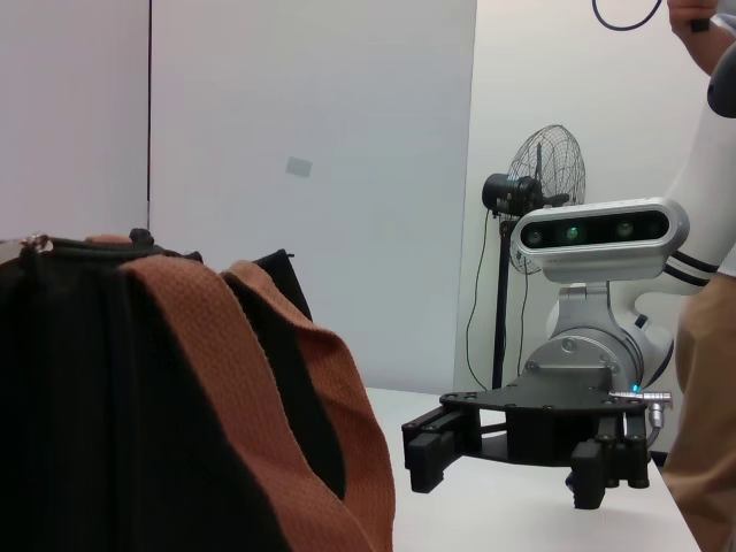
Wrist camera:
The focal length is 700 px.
1. Distance of the standing fan seen at (543, 173) from the lens in millimeters? Just the number.
2653
2. From this vantage point, how far off is the point at (476, 245) in millimeters? Just the number.
2782
3. what depth is the point at (386, 188) at
I need it in millimeters. Just the number.
836
4. Does the point at (181, 54) fall at a range of less than 2000 mm from the camera? Answer yes or no.
yes
5. distance camera the point at (131, 193)
I need it in millimeters. Just the number.
867
6. Estimate depth: the point at (372, 104). I need it in millimeters. Just the number.
829
